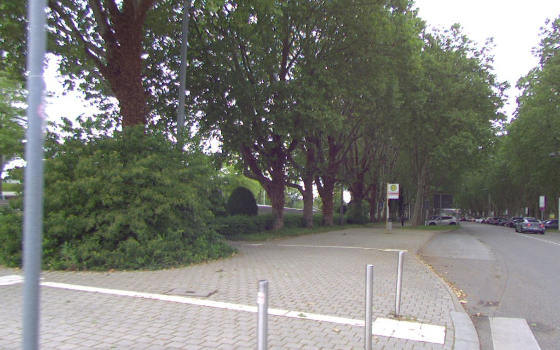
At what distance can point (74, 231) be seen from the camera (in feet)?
34.0

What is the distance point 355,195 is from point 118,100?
4170 centimetres

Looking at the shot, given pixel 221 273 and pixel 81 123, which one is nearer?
pixel 221 273

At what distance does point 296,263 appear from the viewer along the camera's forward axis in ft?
37.7

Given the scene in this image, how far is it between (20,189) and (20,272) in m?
2.62

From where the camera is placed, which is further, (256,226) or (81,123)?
(256,226)

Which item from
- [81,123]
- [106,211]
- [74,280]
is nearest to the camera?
[74,280]

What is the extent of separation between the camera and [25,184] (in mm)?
11127

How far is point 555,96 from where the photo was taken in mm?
43464

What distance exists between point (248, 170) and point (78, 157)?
15732mm

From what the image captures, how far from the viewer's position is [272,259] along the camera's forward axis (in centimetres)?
1237

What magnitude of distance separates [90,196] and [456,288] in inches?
331

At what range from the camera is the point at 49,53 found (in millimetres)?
2297

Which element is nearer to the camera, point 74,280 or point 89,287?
point 89,287

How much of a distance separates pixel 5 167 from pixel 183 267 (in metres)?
5.06

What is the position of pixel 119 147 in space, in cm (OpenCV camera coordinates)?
(-423, -68, 1202)

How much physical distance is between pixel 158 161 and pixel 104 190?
5.95ft

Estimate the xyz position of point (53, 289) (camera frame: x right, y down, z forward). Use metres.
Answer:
(-3.84, 1.86, 7.58)

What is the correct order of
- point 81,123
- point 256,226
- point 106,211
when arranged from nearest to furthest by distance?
point 106,211, point 81,123, point 256,226

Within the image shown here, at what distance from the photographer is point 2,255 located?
32.9ft

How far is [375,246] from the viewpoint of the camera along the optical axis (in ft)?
60.7

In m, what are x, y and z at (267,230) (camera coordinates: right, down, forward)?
(-0.76, 3.15, 26.65)

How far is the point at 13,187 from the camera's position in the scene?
1116 cm
